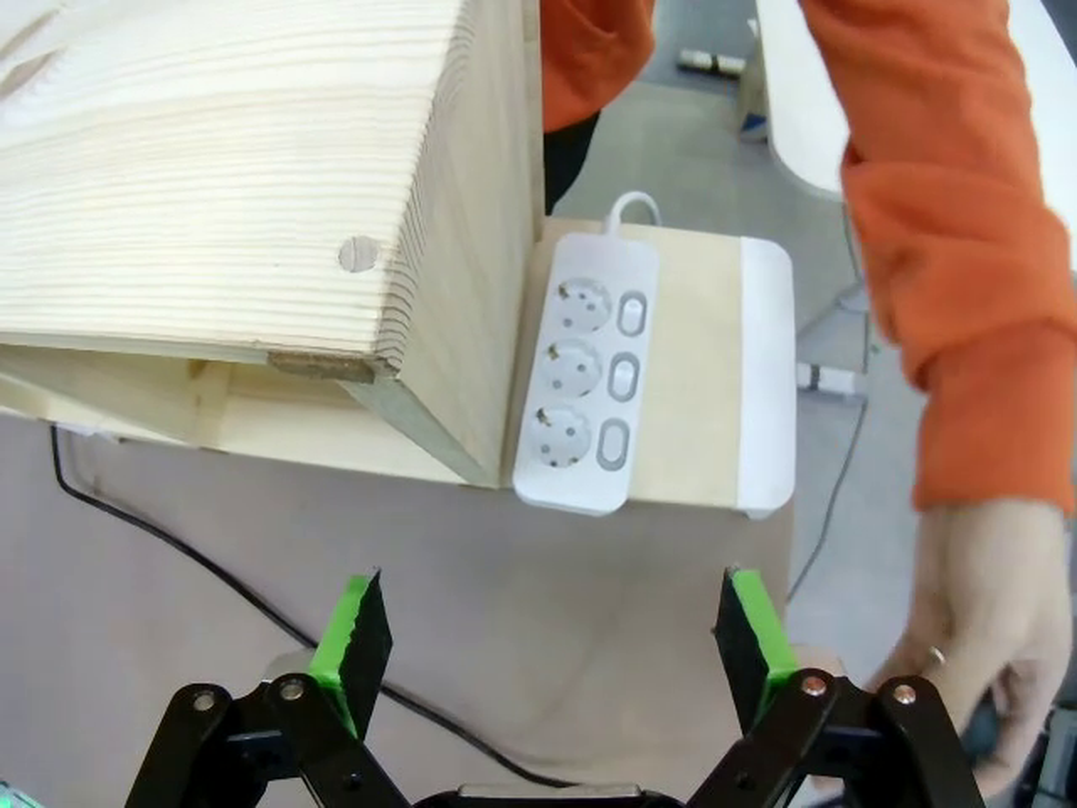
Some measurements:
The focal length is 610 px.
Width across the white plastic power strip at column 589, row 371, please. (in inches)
roughly 2.7 in
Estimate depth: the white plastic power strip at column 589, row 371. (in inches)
roughly 14.5 in
